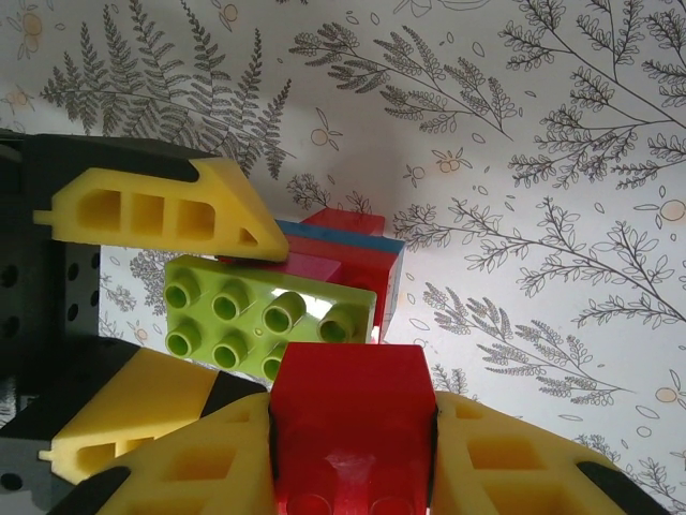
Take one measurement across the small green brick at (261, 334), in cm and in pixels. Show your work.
Physical span ≈ 3.2 cm
Endpoints: (253, 374), (274, 271)
Apparent span = √((274 − 253)² + (374 − 271)²) = 105 px
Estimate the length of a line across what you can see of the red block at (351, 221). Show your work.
Physical span ≈ 3.6 cm
Endpoints: (311, 215), (383, 226)
Apparent span = √((383 − 311)² + (226 − 215)²) = 73 px
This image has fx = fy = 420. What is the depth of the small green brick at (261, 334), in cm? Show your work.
Distance from the camera = focal length × physical span ÷ apparent span = 420 × 3.2 ÷ 105 = 12.8 cm
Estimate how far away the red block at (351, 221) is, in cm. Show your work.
Distance from the camera = focal length × physical span ÷ apparent span = 420 × 3.6 ÷ 73 = 20.7 cm
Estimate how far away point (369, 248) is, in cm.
15.4
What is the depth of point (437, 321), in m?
0.219
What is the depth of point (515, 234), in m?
0.196
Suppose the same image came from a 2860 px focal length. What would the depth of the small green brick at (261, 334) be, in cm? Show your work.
Distance from the camera = focal length × physical span ÷ apparent span = 2860 × 3.2 ÷ 105 = 87.2 cm
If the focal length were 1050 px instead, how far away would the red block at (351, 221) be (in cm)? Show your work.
Distance from the camera = focal length × physical span ÷ apparent span = 1050 × 3.6 ÷ 73 = 51.8 cm
